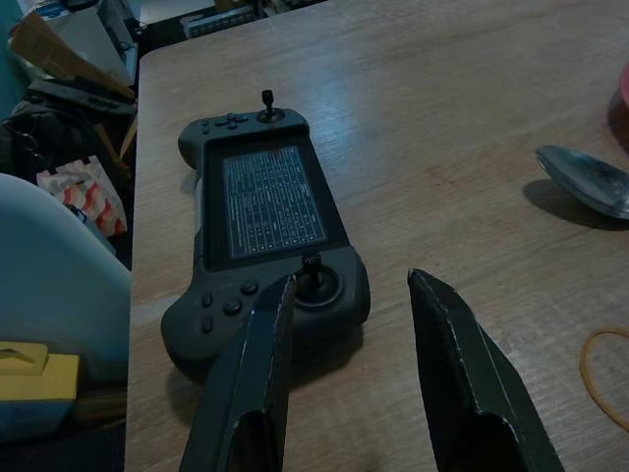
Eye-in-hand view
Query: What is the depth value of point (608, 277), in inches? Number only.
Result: 6.8
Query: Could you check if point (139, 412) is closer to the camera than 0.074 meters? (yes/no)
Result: no
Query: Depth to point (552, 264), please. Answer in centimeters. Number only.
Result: 18.0
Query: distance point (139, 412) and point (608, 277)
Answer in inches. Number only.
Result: 8.1
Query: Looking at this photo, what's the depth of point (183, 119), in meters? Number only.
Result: 0.337
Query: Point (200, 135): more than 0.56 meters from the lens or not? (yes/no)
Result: no
